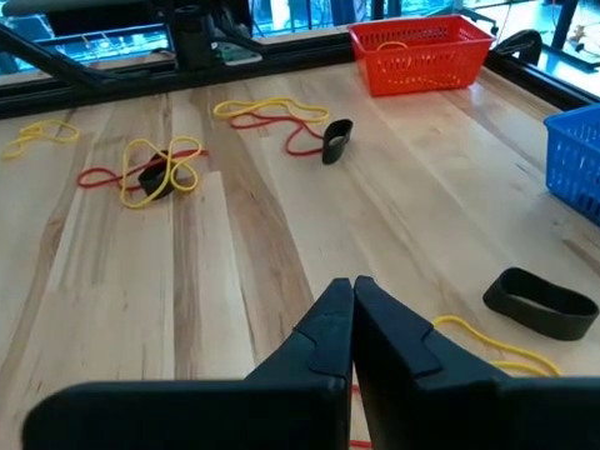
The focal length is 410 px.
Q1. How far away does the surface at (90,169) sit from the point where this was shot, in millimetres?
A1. Roughly 405 millimetres.

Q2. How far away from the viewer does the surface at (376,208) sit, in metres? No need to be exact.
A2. Roughly 0.32 metres.

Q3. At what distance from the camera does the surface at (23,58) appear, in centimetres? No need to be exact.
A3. Roughly 49 centimetres.

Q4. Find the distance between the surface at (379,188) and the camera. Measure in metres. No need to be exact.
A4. Roughly 0.34 metres.

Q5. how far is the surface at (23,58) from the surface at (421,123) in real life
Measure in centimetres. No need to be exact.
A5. Roughly 47 centimetres.

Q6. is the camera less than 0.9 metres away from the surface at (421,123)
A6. Yes.

